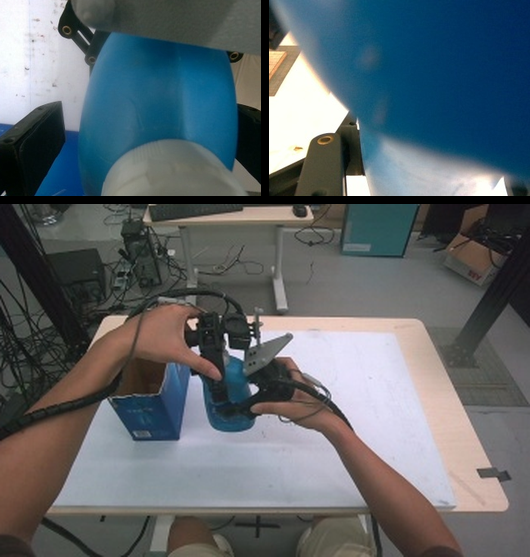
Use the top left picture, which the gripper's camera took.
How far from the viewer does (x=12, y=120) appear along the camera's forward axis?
1.018 feet

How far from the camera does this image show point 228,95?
0.07 meters

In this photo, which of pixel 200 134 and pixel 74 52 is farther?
pixel 74 52

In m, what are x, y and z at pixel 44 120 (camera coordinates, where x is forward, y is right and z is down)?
(0.078, -0.038, 0.010)

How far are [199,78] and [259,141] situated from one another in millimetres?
40

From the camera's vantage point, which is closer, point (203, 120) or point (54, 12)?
point (203, 120)

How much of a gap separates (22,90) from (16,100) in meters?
0.02

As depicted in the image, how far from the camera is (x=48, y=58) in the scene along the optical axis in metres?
0.29

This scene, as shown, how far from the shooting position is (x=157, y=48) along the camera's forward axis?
0.212 feet

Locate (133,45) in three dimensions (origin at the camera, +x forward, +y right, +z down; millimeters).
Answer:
(66, 1, -19)

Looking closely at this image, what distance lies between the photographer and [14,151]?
0.06 meters

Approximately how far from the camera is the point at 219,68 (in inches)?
2.71

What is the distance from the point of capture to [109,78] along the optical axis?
0.07m

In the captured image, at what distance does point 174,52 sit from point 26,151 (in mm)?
64

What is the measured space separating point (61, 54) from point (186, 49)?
26.4 centimetres

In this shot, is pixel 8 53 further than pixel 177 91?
Yes

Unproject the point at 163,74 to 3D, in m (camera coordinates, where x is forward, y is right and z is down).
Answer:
(0.064, 0.012, -0.008)

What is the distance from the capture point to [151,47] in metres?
0.07

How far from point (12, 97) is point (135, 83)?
1.020 feet

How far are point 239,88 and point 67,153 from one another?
39.1 cm

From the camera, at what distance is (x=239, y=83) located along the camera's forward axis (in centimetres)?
41.7
